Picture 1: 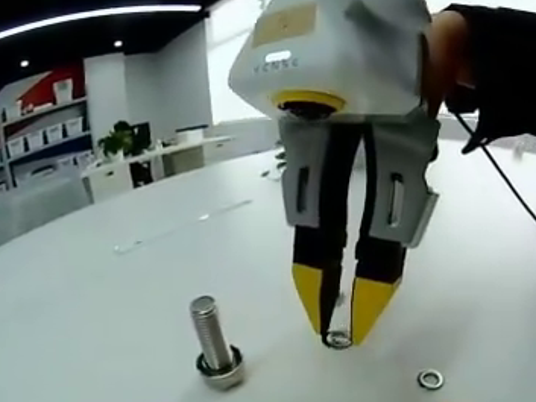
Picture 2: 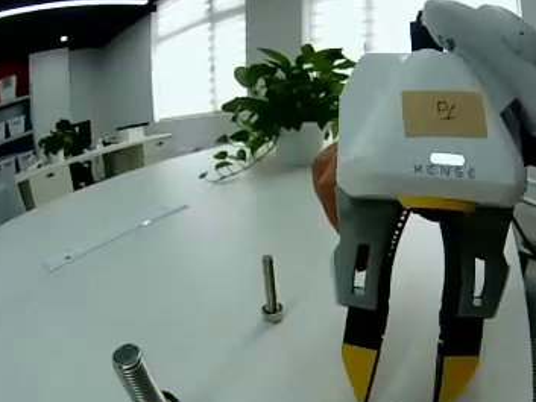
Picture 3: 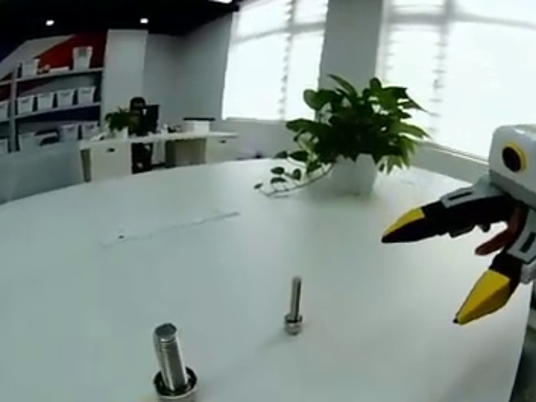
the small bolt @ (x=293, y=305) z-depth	0.30 metres
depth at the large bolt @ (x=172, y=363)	0.20 metres
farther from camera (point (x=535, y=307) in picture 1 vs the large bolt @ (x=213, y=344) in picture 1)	point (x=535, y=307) in picture 1
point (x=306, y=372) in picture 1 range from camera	0.21 metres
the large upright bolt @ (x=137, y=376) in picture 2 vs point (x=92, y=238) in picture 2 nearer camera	the large upright bolt @ (x=137, y=376) in picture 2
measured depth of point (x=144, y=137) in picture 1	3.51 metres
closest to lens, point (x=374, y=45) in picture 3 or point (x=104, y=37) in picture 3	point (x=374, y=45) in picture 3
